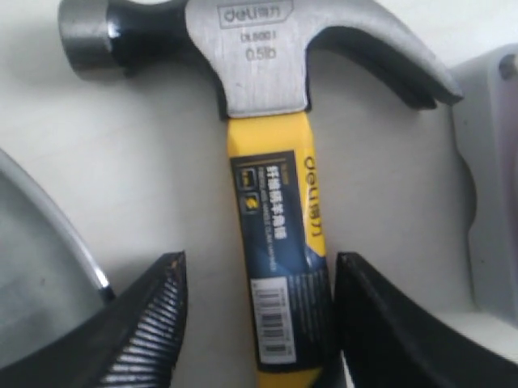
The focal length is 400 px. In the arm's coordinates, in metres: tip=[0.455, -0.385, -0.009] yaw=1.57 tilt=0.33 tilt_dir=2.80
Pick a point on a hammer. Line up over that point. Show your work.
Hammer: at (254, 44)
Where the gripper would land: (262, 282)
Offset right in the image ≈ -0.004 m
Offset up in the image ≈ 0.066 m
Image right, in the arm's axes = (cos(yaw), sin(yaw)) = (cos(1.57), sin(1.57)) = (0.001, 1.000)
Image up, in the arm's axes = (-sin(yaw), cos(yaw)) = (-1.000, 0.001)
Move = offset right × image right + offset up × image up = -0.004 × (0.001, 1.000) + 0.066 × (-1.000, 0.001) = (-0.066, -0.004) m
New position = tip + move = (0.455, -0.385) + (-0.066, -0.004) = (0.389, -0.389) m
Length of the move = √((-0.066)² + (-0.004)²) = 0.066 m
Lined up before moving (within 0.02 m)? 0.066 ≥ 0.02, so no
